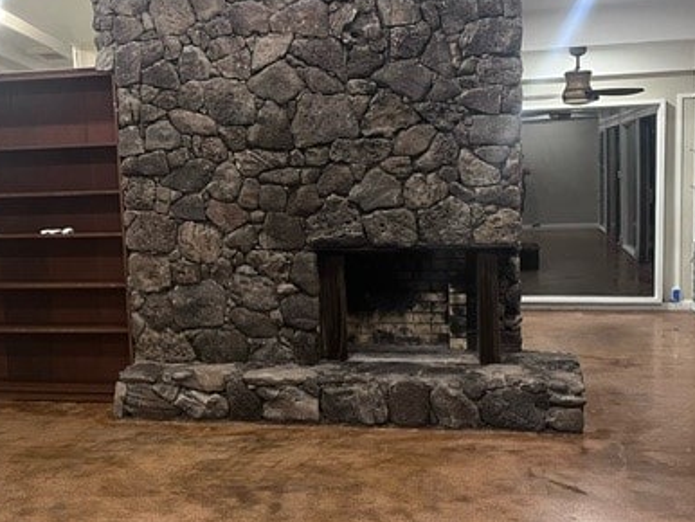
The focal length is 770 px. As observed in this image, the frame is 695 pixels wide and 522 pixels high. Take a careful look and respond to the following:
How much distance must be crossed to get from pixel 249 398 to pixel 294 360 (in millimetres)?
427

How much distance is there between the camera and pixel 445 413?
175 inches

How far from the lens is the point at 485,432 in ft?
14.3

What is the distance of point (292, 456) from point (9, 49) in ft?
15.7

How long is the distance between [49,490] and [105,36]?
2928 millimetres

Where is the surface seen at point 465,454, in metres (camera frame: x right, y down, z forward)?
(0.61, 1.00, 4.04)

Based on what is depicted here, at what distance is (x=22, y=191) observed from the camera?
5.26 metres

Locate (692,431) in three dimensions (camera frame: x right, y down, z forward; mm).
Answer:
(1890, 938, 4380)

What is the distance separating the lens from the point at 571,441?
4227 millimetres

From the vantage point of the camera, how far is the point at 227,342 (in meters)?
5.01

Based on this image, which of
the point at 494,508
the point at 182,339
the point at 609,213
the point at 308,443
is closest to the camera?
the point at 494,508

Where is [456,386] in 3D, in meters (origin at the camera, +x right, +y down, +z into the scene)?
(0.61, 0.71, 4.43)

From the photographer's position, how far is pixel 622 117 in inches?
412

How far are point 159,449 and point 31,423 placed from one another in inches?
42.3

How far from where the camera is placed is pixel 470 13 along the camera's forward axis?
182 inches

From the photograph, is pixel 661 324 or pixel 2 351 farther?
pixel 661 324

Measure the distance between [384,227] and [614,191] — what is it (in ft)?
25.9

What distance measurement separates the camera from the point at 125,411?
478cm

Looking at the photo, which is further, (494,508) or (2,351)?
(2,351)

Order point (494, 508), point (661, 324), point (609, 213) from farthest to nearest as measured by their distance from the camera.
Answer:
1. point (609, 213)
2. point (661, 324)
3. point (494, 508)

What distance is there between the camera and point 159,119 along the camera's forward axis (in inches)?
194

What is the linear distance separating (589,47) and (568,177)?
19.0 feet
